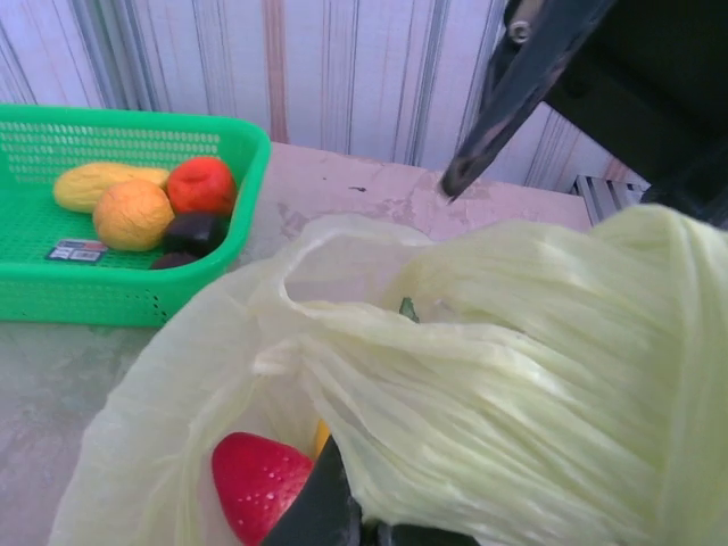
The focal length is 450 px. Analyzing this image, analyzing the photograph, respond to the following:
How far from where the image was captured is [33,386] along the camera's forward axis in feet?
1.13

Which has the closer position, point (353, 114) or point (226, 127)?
point (226, 127)

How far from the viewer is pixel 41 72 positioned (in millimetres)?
587

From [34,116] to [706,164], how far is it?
59.8cm

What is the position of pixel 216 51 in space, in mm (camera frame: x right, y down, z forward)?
(-216, -330, 665)

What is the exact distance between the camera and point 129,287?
317mm

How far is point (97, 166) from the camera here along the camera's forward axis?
18.88 inches

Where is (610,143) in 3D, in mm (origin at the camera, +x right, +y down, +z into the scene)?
(81, -41, 142)

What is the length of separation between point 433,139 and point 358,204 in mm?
200

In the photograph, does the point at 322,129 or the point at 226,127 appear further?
the point at 322,129

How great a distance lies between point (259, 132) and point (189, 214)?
0.401ft

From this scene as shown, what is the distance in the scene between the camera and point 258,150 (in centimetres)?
45.4

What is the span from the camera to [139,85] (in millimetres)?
718

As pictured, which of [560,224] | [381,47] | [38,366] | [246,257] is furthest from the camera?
[381,47]

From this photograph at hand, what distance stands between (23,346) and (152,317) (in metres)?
0.11

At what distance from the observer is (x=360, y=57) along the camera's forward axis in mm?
629

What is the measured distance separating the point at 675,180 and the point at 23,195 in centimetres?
62.8

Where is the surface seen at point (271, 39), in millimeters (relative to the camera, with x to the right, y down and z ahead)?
(-128, -334, 638)

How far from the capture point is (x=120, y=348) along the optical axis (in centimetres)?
37.8

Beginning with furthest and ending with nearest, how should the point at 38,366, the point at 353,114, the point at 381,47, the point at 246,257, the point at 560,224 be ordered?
the point at 353,114
the point at 381,47
the point at 560,224
the point at 246,257
the point at 38,366

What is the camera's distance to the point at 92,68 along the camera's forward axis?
0.67 meters

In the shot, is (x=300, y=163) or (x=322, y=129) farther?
(x=322, y=129)

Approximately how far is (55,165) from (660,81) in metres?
0.59
